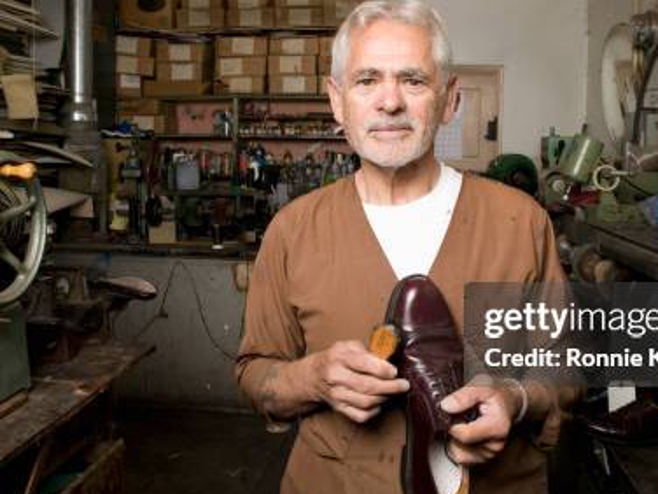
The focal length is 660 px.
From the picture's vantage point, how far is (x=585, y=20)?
560 cm

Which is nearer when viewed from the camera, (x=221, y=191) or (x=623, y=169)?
(x=623, y=169)

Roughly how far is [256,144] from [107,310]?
376cm

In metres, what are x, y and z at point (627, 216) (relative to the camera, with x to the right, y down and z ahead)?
(1.20, -0.12, 2.60)

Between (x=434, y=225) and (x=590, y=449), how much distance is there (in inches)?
40.4

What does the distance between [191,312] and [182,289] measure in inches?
5.9

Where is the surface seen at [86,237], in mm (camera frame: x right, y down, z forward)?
(-1585, -68, 4439)

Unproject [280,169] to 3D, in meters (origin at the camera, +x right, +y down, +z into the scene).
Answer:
(-0.38, -0.62, 5.28)

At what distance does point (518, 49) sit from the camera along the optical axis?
571 cm

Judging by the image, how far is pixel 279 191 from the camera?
4.99 meters

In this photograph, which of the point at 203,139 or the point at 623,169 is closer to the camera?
the point at 623,169

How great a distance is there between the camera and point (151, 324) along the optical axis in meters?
4.20

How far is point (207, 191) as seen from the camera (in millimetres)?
4646

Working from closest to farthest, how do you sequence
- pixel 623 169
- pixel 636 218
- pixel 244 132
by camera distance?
pixel 636 218, pixel 623 169, pixel 244 132

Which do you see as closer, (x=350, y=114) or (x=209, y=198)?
(x=350, y=114)

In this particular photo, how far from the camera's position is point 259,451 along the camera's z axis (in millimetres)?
3792

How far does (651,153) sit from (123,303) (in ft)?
7.73

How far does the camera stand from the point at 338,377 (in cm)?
97

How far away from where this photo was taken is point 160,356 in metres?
4.24

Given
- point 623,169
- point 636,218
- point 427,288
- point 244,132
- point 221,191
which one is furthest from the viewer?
point 244,132

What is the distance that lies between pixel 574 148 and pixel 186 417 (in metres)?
2.79

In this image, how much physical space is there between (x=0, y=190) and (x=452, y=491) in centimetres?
126

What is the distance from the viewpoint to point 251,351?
122cm
